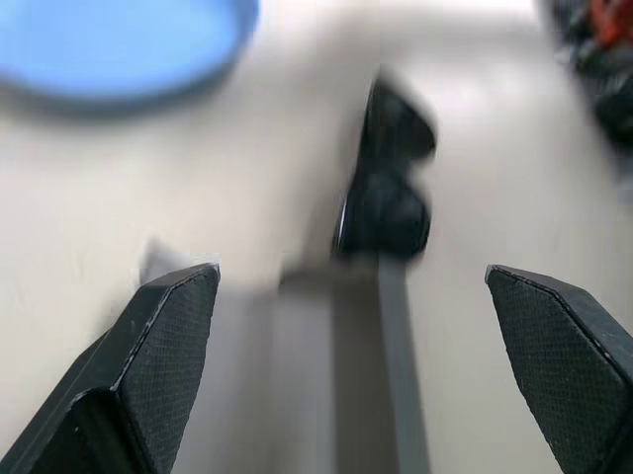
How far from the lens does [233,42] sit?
0.873ft

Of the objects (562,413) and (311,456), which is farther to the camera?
(311,456)

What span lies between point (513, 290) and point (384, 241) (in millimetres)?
94

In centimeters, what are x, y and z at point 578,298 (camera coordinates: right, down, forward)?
(5.0, 1.1, 7.4)

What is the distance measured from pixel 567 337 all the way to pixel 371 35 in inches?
11.77

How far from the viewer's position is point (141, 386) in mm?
62

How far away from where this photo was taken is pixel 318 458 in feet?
0.48

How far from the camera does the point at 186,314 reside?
0.08 m

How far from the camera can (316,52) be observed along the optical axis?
285mm

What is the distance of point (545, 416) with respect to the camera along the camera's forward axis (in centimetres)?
7.6

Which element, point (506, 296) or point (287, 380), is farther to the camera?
point (287, 380)

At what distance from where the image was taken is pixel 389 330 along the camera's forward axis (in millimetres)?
177

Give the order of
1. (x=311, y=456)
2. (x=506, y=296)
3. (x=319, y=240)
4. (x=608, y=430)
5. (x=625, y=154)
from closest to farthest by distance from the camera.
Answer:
(x=608, y=430) < (x=506, y=296) < (x=311, y=456) < (x=319, y=240) < (x=625, y=154)

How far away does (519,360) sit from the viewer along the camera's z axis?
8.7 cm

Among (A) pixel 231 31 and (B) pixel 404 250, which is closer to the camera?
(B) pixel 404 250

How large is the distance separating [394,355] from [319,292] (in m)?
0.04

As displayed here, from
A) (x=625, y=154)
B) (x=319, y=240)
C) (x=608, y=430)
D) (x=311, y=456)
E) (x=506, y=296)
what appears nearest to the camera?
(x=608, y=430)

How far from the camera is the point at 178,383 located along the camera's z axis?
0.07 m

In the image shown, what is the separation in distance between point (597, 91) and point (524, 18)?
4.16 inches

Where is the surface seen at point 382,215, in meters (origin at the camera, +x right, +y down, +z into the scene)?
(0.031, -0.011, 0.183)

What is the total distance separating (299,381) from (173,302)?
0.10 meters

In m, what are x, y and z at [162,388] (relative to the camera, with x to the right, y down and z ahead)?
(-0.027, 0.026, 0.068)
